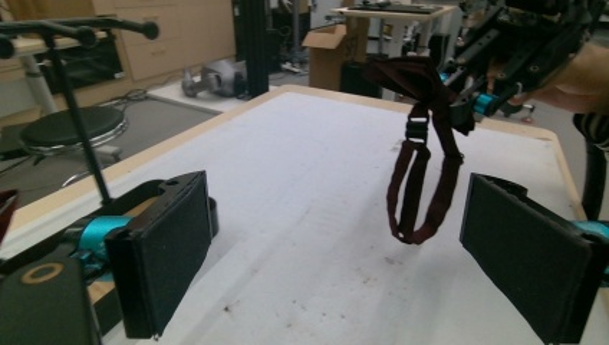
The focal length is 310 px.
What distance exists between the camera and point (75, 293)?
0.052 metres

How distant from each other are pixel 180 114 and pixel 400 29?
1.573 metres

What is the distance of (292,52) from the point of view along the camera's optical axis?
3557mm

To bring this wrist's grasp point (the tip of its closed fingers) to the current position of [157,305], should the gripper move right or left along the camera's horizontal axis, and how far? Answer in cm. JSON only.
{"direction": "left", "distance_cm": 4.2}

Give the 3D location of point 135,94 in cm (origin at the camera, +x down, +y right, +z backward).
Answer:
(-63.3, -138.1, -254.4)

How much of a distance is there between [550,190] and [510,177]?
45mm

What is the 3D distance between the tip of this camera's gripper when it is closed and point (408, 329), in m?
0.168

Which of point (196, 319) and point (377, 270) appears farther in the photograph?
point (377, 270)

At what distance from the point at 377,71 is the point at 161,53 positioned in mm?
2974

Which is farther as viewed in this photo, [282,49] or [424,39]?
[282,49]

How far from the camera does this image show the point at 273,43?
3286mm

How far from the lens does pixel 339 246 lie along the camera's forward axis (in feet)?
0.964

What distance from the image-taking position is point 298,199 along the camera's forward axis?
0.356m

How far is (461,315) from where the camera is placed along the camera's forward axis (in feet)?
0.768

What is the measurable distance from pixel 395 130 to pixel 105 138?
975mm

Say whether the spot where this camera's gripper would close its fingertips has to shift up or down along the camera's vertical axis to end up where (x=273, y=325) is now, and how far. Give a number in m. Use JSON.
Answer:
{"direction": "down", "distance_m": 0.105}

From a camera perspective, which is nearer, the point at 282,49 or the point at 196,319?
the point at 196,319

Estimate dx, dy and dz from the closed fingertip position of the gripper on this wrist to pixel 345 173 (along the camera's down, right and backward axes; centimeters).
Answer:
(-0.4, 4.4, -29.5)

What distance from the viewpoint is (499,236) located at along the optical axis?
0.263 ft

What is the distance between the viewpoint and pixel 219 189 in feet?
1.214

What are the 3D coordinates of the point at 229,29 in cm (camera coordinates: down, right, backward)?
(-151.7, -79.9, -331.9)

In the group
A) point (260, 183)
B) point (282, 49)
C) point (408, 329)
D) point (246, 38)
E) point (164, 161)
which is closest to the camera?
point (408, 329)

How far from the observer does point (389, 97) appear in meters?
2.115

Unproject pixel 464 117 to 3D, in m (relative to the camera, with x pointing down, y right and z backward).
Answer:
(-0.041, 0.123, -0.236)

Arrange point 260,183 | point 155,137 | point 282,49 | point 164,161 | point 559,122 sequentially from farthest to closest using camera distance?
point 282,49 > point 559,122 > point 155,137 > point 164,161 > point 260,183

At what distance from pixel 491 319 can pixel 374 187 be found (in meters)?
0.183

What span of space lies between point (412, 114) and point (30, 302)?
8.69 inches
